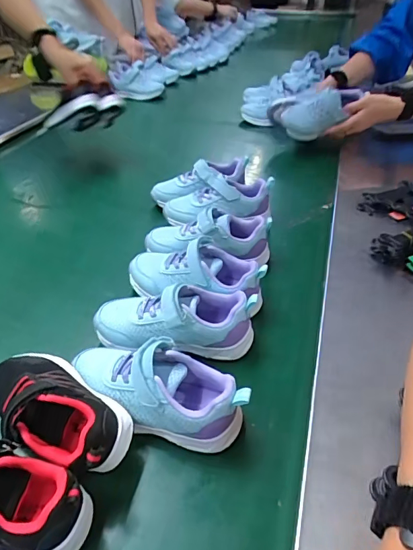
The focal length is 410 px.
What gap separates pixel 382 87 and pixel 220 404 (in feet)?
3.763

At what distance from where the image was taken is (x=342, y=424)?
0.379 m

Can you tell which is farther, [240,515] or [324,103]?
[324,103]

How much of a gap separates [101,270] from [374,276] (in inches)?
15.25

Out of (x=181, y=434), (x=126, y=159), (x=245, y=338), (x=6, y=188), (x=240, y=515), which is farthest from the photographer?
(x=126, y=159)

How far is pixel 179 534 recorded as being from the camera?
330 mm

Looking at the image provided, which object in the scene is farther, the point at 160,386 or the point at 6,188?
the point at 6,188

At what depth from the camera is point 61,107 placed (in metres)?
0.847

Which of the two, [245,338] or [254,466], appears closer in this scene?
[254,466]

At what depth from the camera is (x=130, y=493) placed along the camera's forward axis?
0.363 metres

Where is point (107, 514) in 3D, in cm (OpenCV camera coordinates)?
(-8.3, 20.1, 34.6)

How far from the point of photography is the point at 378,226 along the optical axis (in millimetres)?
697

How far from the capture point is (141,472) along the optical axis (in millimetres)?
376

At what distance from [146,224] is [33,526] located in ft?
1.557

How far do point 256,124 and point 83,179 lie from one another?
0.528 m

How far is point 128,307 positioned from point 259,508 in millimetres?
245

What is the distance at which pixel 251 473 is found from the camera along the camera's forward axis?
37.2 centimetres

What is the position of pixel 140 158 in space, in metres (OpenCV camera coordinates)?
(-0.168, -0.296, 1.045)

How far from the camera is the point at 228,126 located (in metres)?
1.194

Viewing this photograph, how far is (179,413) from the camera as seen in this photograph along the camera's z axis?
36.1cm

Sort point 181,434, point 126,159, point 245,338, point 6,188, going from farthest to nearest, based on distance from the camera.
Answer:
1. point 126,159
2. point 6,188
3. point 245,338
4. point 181,434

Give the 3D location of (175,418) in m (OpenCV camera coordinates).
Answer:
(-0.028, 0.127, 0.364)

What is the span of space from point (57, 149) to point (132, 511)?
0.923 meters
